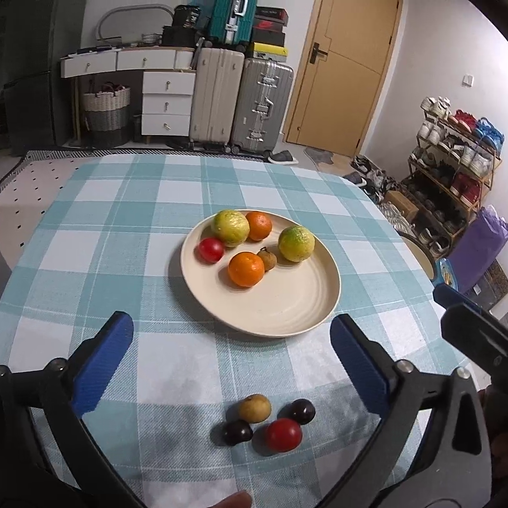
**Ignore everything else; how wide is the orange at (245, 269)? Reply in plain English.**
I'd say 4.0 cm.

**For my depth test, please say which of the orange at (245, 269) and the smooth red tomato at (284, 434) is the farther object. Reply in plain English.**
The orange, by depth.

**Quick check: how far is the orange at (245, 269) from the smooth red tomato at (284, 434)? Reply in plain English.**
Roughly 17.4 cm.

